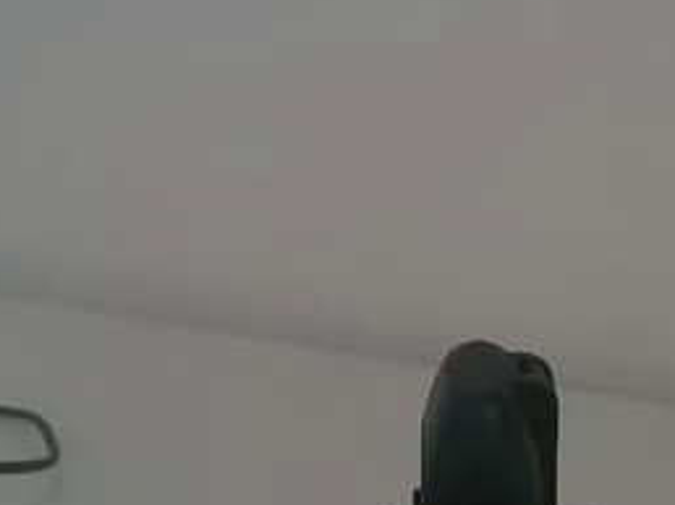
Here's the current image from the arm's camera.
Q: In terms of distance to the camera, which is greater: the spot at (221, 448) or the spot at (273, 323)?
A: The spot at (273, 323) is more distant.
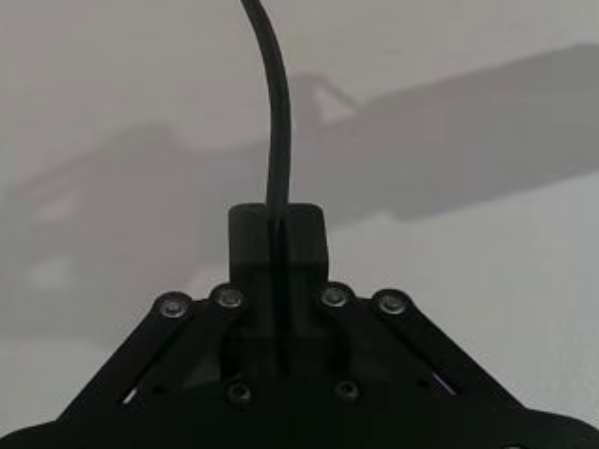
Q: In terms of distance to the camera, which is greater: the spot at (466, 10) or the spot at (265, 367)?
A: The spot at (466, 10) is more distant.
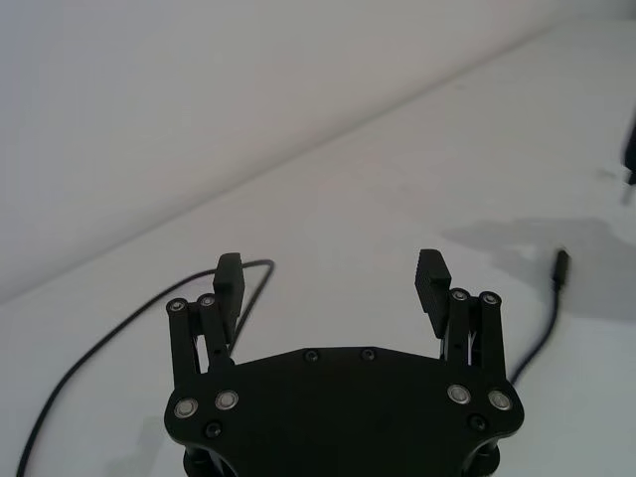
Q: In terms of distance to the camera, which is greater: the spot at (597, 203) or the spot at (438, 169)?
A: The spot at (438, 169) is more distant.
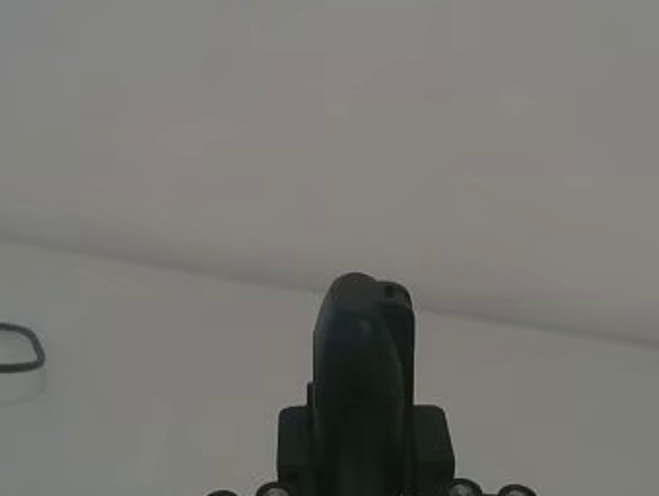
Q: In terms of distance to the camera, which is greater: the spot at (94, 388) or the spot at (70, 49)?
A: The spot at (70, 49) is more distant.
